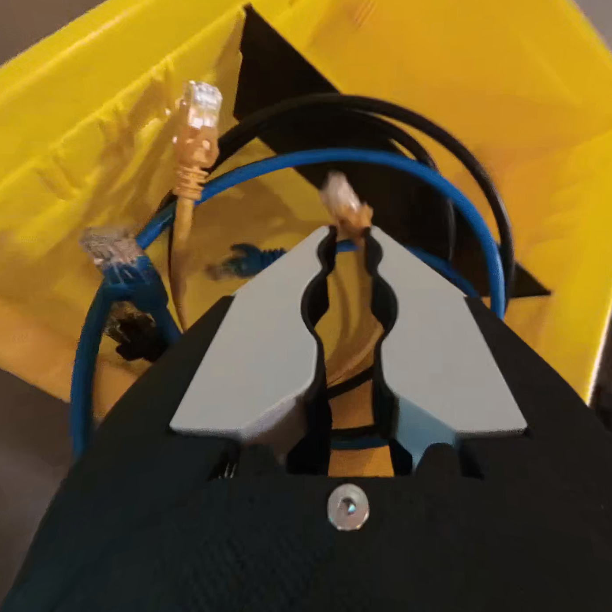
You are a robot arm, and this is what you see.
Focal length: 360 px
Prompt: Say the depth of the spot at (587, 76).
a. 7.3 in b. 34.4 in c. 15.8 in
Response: a

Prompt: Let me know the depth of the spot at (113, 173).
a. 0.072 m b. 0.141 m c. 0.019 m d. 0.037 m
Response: b

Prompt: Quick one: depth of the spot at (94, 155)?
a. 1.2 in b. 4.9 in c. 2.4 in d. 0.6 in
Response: b

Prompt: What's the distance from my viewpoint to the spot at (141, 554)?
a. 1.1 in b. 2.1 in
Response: b

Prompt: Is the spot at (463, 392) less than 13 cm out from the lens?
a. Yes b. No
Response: a

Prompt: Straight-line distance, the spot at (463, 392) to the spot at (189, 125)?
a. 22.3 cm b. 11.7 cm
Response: b

